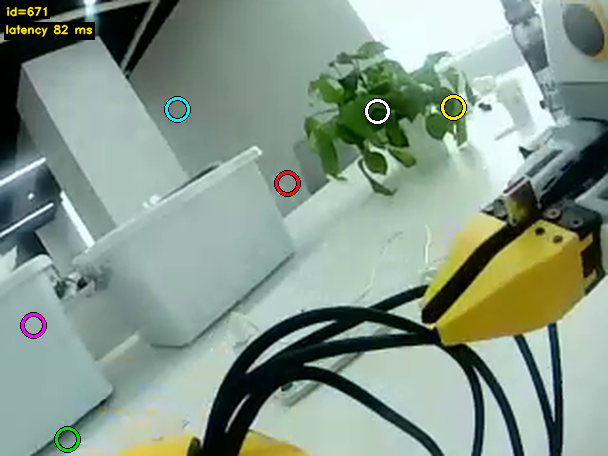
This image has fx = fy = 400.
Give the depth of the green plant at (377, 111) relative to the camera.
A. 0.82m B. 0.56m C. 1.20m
A
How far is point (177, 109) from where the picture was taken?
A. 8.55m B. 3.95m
B
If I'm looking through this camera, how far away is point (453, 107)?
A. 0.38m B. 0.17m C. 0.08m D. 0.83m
D
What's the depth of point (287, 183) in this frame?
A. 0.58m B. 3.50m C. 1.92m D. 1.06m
B
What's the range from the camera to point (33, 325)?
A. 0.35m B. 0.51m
B
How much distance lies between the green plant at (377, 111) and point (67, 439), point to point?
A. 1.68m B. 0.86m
B
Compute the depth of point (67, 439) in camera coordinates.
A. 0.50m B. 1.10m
A
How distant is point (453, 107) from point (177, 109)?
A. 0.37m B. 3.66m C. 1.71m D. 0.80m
B
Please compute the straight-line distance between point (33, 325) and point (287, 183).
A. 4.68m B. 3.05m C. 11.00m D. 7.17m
B
